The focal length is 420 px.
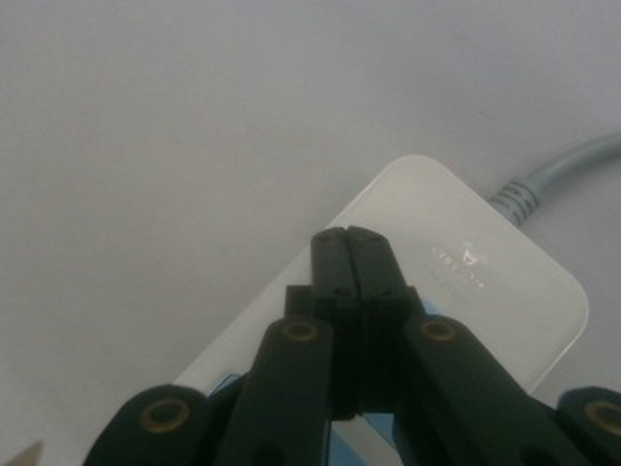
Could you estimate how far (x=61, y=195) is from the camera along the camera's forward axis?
0.160m

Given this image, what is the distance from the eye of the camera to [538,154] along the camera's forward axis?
15.2cm

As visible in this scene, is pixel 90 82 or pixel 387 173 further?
pixel 90 82

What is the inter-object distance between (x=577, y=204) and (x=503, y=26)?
2.91 inches

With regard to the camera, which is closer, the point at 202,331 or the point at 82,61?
the point at 202,331

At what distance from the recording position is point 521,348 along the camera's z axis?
112 mm

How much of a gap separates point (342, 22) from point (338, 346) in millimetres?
137

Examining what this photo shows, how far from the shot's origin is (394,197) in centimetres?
12.3

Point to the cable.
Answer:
(594, 152)

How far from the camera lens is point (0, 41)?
0.570 ft

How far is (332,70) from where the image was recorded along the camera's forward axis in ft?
0.535

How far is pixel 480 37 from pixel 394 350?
139mm

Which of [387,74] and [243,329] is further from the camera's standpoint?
[387,74]

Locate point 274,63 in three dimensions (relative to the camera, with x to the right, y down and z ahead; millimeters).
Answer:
(-14, -67, 165)

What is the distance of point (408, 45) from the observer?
0.536 ft

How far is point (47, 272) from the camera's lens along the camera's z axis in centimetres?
15.4

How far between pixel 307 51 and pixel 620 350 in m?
0.153

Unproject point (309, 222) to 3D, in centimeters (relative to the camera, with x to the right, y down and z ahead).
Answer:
(0.0, -0.4, 15.2)
